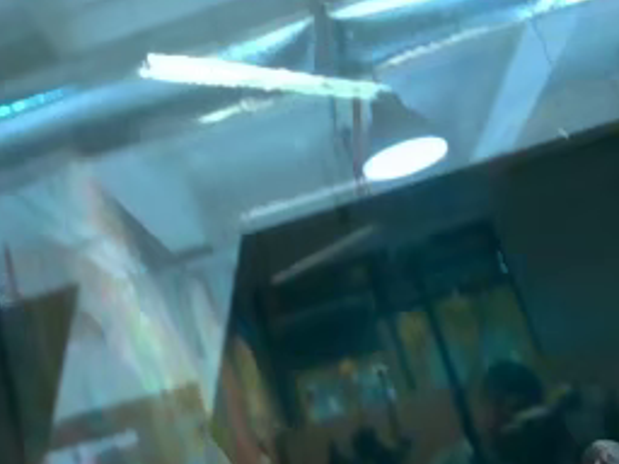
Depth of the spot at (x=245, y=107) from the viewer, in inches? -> Roughly 41.4 inches from the viewpoint.
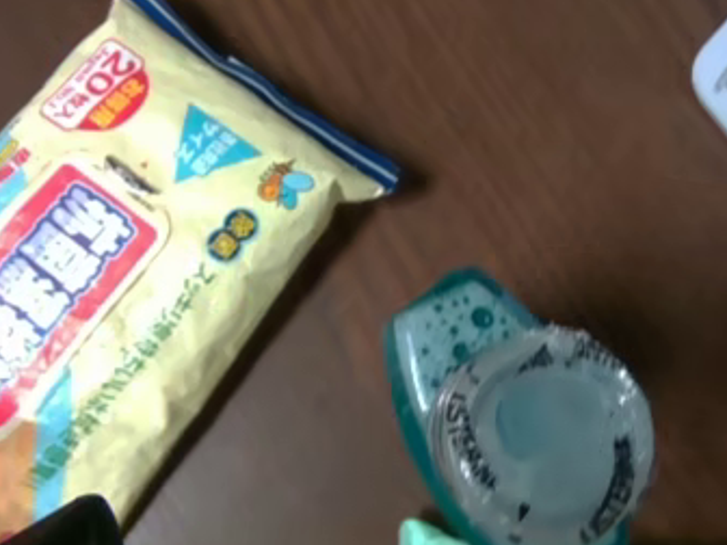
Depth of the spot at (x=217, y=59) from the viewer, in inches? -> Roughly 10.8 inches from the viewpoint.
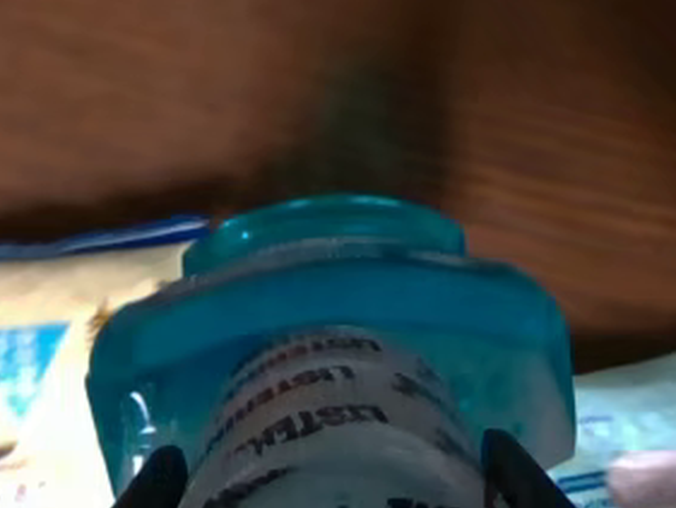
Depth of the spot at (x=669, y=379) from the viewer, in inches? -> Roughly 9.7 inches from the viewpoint.
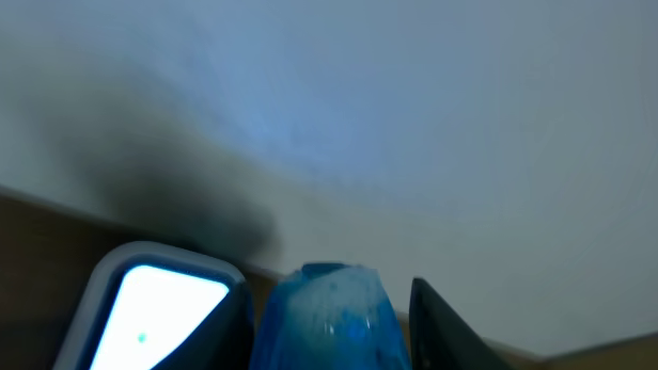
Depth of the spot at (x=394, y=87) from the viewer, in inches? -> Roughly 7.2 inches from the viewpoint.
